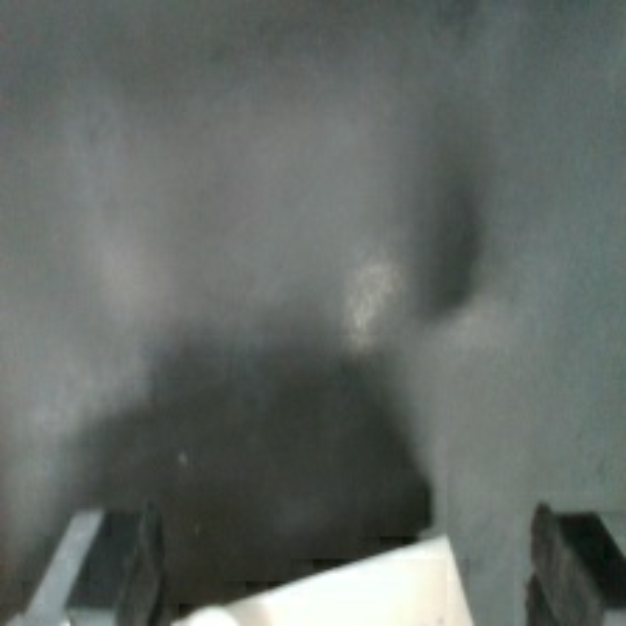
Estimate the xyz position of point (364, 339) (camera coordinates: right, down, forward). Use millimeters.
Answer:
(10, 4, 97)

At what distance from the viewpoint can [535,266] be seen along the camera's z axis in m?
0.099

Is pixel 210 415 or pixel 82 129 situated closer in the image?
pixel 82 129

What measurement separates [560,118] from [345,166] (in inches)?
1.73

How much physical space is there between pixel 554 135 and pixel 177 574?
0.102 m

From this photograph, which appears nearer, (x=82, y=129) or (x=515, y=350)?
(x=82, y=129)

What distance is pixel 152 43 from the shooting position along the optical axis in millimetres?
75

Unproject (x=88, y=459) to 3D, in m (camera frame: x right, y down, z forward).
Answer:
(-0.050, 0.018, 0.096)

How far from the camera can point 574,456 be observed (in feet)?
0.384

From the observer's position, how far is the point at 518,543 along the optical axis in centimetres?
12.4

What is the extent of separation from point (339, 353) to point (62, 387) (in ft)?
0.188

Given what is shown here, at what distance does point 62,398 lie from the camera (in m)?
0.091

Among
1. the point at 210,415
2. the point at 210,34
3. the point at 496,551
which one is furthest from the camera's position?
the point at 496,551

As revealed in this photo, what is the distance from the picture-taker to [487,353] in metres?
0.103

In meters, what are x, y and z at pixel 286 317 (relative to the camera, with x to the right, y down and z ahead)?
(-0.007, 0.001, 0.093)

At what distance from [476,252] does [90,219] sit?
77 millimetres

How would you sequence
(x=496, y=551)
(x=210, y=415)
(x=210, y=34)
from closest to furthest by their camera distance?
(x=210, y=34) → (x=210, y=415) → (x=496, y=551)

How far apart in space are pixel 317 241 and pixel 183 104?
0.029 m

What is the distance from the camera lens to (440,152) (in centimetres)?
8.8

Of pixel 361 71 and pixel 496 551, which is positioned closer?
pixel 361 71

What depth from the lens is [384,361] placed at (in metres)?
0.100

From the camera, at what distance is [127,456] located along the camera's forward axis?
97mm
